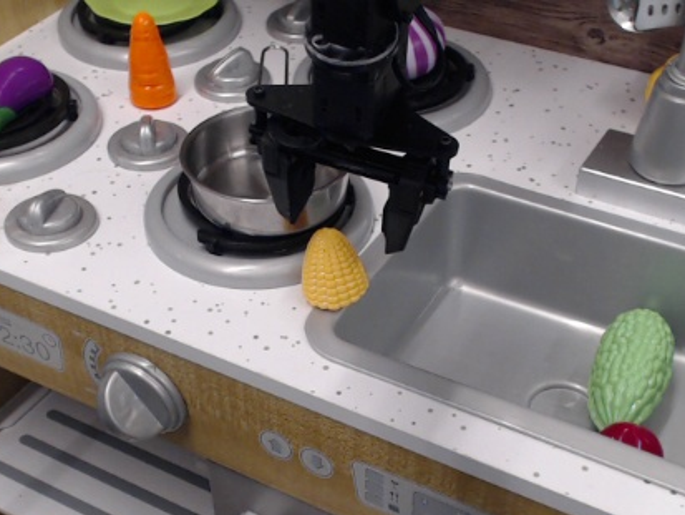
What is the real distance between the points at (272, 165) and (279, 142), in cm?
1.4
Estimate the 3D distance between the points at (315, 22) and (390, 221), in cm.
10.5
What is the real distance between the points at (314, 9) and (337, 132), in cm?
6.1
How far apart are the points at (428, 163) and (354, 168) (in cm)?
3.8
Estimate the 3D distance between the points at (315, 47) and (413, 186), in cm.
7.8
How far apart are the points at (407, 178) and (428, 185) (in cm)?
1.2
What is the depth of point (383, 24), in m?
0.41
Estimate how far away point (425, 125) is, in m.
0.46
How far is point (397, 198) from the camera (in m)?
0.47
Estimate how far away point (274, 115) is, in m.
0.48
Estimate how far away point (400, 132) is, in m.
0.46
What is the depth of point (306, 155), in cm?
48.7
